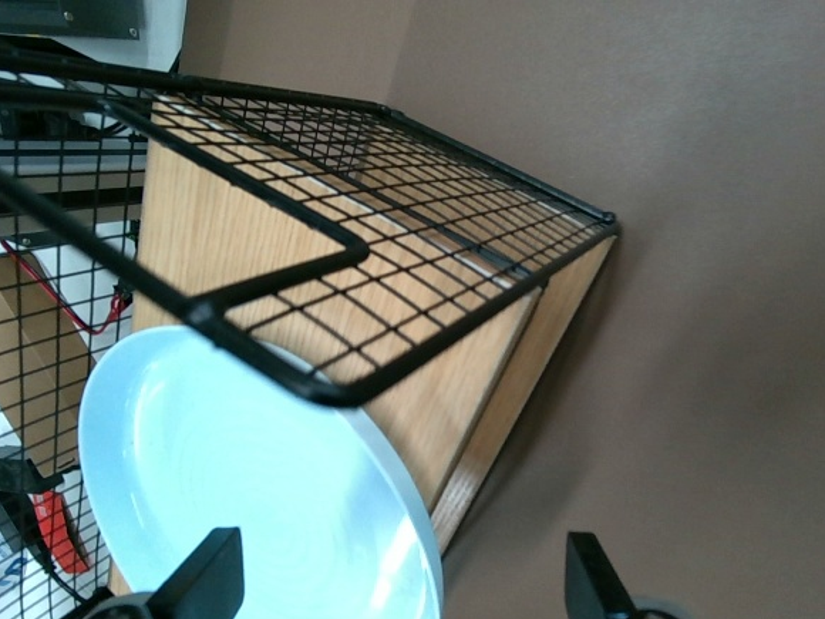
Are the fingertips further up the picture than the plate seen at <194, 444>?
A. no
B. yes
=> A. no
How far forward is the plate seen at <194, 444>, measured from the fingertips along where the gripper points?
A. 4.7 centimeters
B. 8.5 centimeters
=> B. 8.5 centimeters
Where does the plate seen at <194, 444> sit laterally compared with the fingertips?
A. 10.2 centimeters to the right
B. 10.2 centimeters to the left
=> B. 10.2 centimeters to the left
